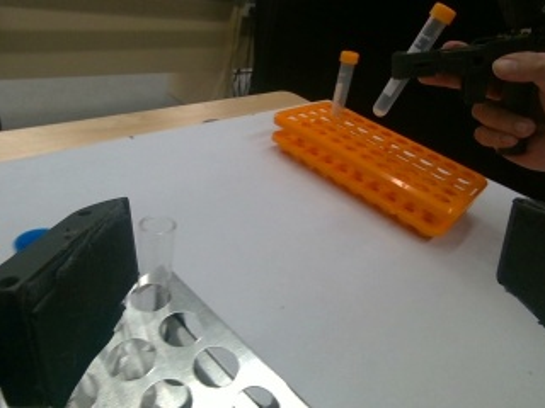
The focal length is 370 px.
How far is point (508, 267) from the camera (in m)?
0.089
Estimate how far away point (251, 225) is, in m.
0.349
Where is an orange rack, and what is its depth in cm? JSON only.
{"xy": [380, 165], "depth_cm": 40.4}
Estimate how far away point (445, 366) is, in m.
0.262
